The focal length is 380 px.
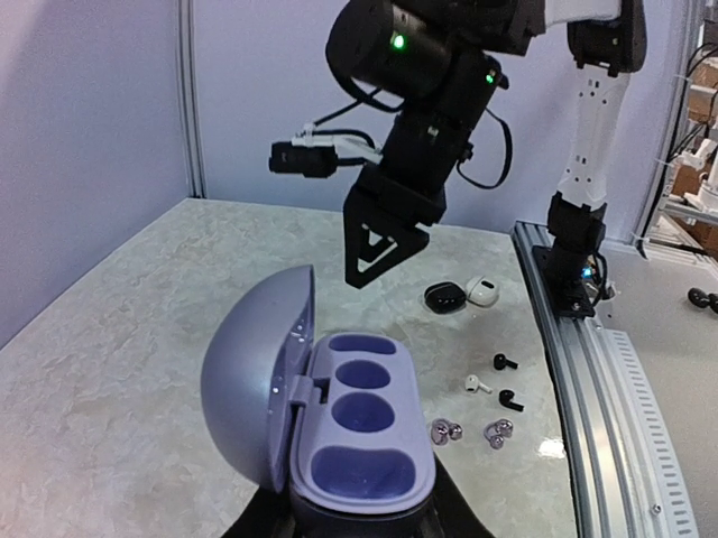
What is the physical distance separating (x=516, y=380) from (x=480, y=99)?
30.2cm

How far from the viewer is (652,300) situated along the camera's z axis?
0.521 metres

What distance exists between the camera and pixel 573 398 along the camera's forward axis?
0.362 meters

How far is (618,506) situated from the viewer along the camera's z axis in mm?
243

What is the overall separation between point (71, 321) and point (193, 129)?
1.738 ft

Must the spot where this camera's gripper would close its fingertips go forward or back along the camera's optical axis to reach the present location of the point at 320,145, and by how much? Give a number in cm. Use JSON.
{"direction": "forward", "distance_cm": 18.9}

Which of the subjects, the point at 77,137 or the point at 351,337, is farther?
the point at 77,137

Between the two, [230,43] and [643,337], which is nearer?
[643,337]

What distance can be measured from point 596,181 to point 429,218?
33.0 centimetres

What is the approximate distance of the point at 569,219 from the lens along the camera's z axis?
1.585 feet

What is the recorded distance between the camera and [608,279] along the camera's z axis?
0.574m

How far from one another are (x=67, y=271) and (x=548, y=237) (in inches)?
34.95

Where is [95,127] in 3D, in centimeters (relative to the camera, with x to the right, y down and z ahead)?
(-44.5, -23.3, 52.2)

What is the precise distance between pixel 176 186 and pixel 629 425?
927mm

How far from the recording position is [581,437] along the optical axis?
317 mm

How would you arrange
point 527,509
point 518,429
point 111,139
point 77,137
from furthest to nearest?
point 111,139 → point 77,137 → point 518,429 → point 527,509

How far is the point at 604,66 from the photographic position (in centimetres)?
35.3

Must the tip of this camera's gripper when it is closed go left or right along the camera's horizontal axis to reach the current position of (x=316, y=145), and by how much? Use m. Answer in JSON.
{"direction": "left", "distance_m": 0.030}

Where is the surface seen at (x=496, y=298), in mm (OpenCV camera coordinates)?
(197, 50, 511)

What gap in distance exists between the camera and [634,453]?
288mm

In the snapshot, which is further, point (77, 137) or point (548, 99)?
point (548, 99)

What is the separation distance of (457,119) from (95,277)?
0.580m

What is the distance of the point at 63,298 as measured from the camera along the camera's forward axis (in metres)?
0.471

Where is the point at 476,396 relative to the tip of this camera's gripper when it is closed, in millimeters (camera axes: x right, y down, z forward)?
(126, 87, 280)

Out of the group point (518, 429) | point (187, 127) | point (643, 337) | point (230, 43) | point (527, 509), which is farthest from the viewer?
point (187, 127)

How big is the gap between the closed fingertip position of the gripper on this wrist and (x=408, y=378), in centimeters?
2.8

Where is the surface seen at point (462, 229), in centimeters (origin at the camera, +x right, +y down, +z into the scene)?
(20.5, -6.5, 71.2)
